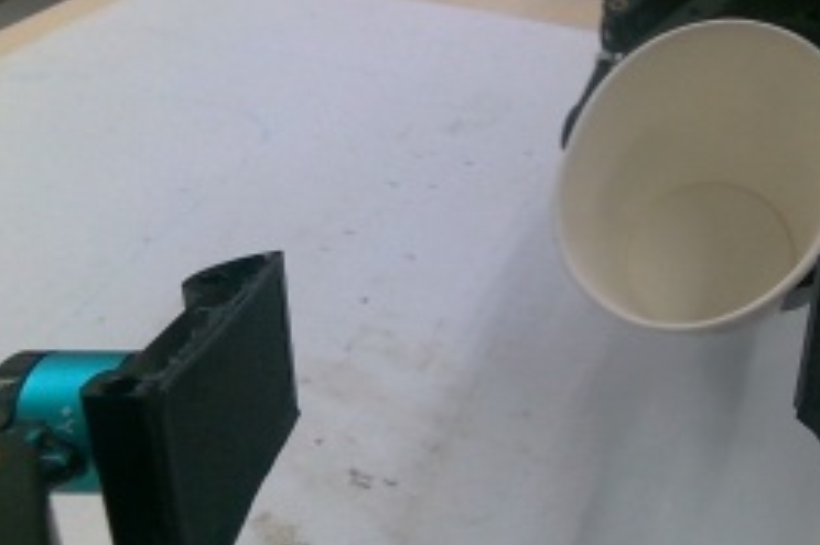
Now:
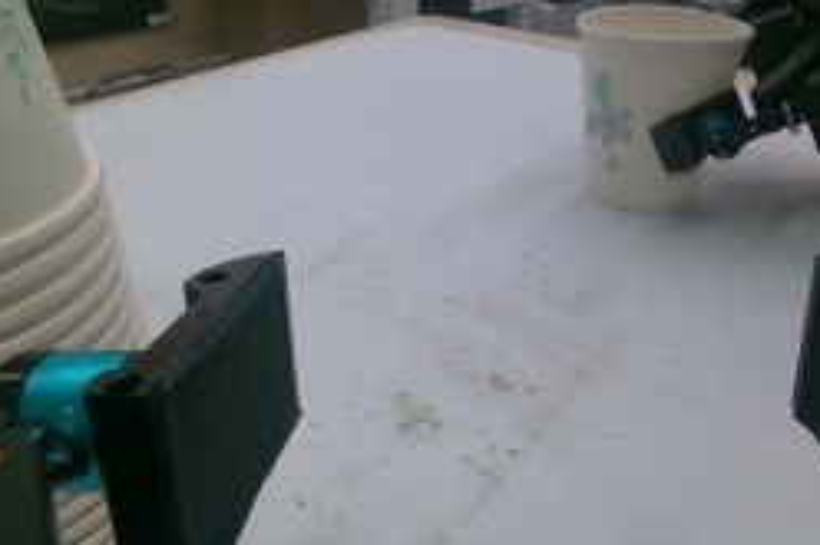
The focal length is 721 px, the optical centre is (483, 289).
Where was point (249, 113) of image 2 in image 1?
[16, 134]
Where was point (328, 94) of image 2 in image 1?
[109, 89]
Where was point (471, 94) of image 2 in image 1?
[274, 70]
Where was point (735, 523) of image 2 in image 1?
out of view
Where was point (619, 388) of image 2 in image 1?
[476, 460]
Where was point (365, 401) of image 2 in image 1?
hidden
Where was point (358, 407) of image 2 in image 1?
out of view
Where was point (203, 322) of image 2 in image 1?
on the gripper
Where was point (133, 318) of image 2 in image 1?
out of view
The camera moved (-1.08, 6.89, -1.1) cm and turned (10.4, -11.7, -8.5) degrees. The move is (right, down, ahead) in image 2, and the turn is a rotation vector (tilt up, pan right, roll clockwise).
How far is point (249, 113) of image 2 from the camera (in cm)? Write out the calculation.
Same point in image 1: (16, 134)
Lens distortion: small
With the camera's turn undone = (16, 134) rotated by (-10.4, 11.7, 8.5) degrees = (227, 227)
Shift in y = 227 - 113 = 114 px
Pixels from centre = 227 - 289 = -62 px
Depth = (focal length * move down - pixels from centre * move ahead) / shift = (721 * 6.89 - (-62) * (-1.1)) / 114 = (4967.69 - 68.2) / 114 = 4899.49 / 114 = 43.0 cm
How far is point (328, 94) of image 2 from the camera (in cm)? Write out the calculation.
Same point in image 1: (109, 89)
Lens distortion: small
With the camera's turn undone = (109, 89) rotated by (-10.4, 11.7, 8.5) degrees = (310, 197)
Shift in y = 197 - 94 = 103 px
Pixels from centre = 197 - 289 = -92 px
Depth = (focal length * move down - pixels from centre * move ahead) / shift = (721 * 6.89 - (-92) * (-1.1)) / 103 = (4967.69 - 101.2) / 103 = 4866.49 / 103 = 47.2 cm
